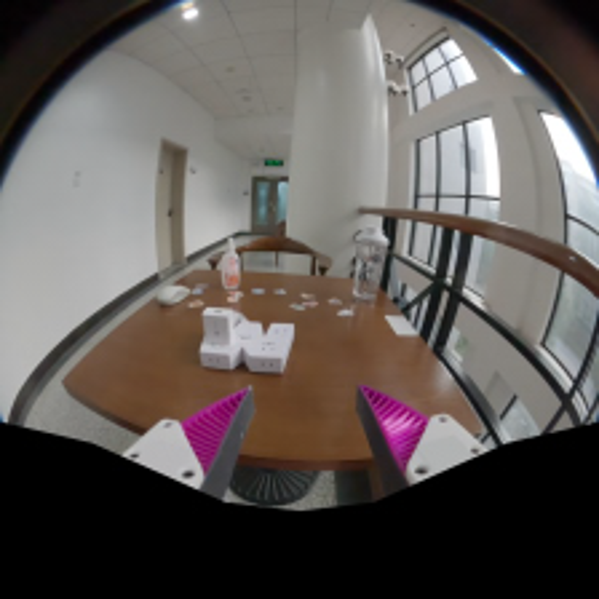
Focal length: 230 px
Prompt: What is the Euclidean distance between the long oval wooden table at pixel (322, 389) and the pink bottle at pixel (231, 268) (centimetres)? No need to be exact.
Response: about 44 cm

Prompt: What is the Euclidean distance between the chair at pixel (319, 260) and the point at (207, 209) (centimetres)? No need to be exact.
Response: about 409 cm

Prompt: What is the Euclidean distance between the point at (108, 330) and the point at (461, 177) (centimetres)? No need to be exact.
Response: about 631 cm

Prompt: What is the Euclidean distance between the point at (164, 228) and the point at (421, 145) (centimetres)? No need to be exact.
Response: about 667 cm

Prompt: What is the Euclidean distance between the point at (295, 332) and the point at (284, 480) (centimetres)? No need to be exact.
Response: about 69 cm

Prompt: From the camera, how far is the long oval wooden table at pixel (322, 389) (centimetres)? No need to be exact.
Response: about 32 cm

